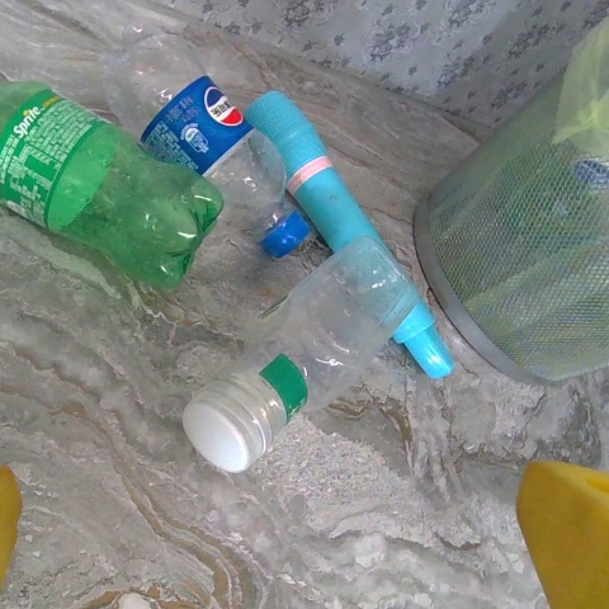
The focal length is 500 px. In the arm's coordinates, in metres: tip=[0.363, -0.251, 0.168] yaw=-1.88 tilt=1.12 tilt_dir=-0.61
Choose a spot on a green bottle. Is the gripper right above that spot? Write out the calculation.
Green bottle: at (88, 178)
Where the gripper would land: (73, 566)
Error right in the image: about -0.038 m (measured parallel to the ground, though from here the point appears right of the landing spot)
Error up in the image: about 0.149 m
Image right, in the arm's axes = (cos(yaw), sin(yaw)) = (cos(-1.88), sin(-1.88)) = (-0.304, -0.953)
Image up, in the arm's axes = (-sin(yaw), cos(yaw)) = (0.953, -0.304)
Move = error right * image right + error up * image up = -0.038 * (-0.304, -0.953) + 0.149 * (0.953, -0.304) = (0.154, -0.009) m
New position = tip + move = (0.363, -0.251) + (0.154, -0.009) = (0.517, -0.260) m
Length of the move = sqrt(0.154^2 + (-0.009)^2) = 0.154 m
Lined up (within 0.02 m)? 0.154 >= 0.02, so no
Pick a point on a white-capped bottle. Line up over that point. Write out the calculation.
White-capped bottle: at (319, 340)
Where the gripper would land: (73, 566)
Error right in the image: about 0.085 m
Error up in the image: about 0.101 m
Image right, in the arm's axes = (cos(yaw), sin(yaw)) = (cos(-1.88), sin(-1.88)) = (-0.304, -0.953)
Image up, in the arm's axes = (-sin(yaw), cos(yaw)) = (0.953, -0.304)
Move = error right * image right + error up * image up = 0.085 * (-0.304, -0.953) + 0.101 * (0.953, -0.304) = (0.070, -0.112) m
New position = tip + move = (0.363, -0.251) + (0.070, -0.112) = (0.433, -0.363) m
Length of the move = sqrt(0.070^2 + (-0.112)^2) = 0.132 m
Lined up before the move (within 0.02 m)? 0.132 >= 0.02, so no
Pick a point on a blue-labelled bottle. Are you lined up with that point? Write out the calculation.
Blue-labelled bottle: at (208, 127)
Where the gripper would land: (73, 566)
Error right in the image: about 0.015 m
Error up in the image: about 0.218 m
Image right, in the arm's axes = (cos(yaw), sin(yaw)) = (cos(-1.88), sin(-1.88)) = (-0.304, -0.953)
Image up, in the arm's axes = (-sin(yaw), cos(yaw)) = (0.953, -0.304)
Move = error right * image right + error up * image up = 0.015 * (-0.304, -0.953) + 0.218 * (0.953, -0.304) = (0.203, -0.081) m
New position = tip + move = (0.363, -0.251) + (0.203, -0.081) = (0.566, -0.332) m
Length of the move = sqrt(0.203^2 + (-0.081)^2) = 0.219 m
Lined up (within 0.02 m)? 0.219 >= 0.02, so no
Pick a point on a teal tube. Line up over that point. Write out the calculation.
Teal tube: at (329, 203)
Where the gripper would land: (73, 566)
Error right in the image: about 0.118 m
Error up in the image: about 0.230 m
Image right, in the arm's axes = (cos(yaw), sin(yaw)) = (cos(-1.88), sin(-1.88)) = (-0.304, -0.953)
Image up, in the arm's axes = (-sin(yaw), cos(yaw)) = (0.953, -0.304)
Move = error right * image right + error up * image up = 0.118 * (-0.304, -0.953) + 0.230 * (0.953, -0.304) = (0.183, -0.182) m
New position = tip + move = (0.363, -0.251) + (0.183, -0.182) = (0.546, -0.433) m
Length of the move = sqrt(0.183^2 + (-0.182)^2) = 0.258 m
Lined up before the move (within 0.02 m)? 0.258 >= 0.02, so no
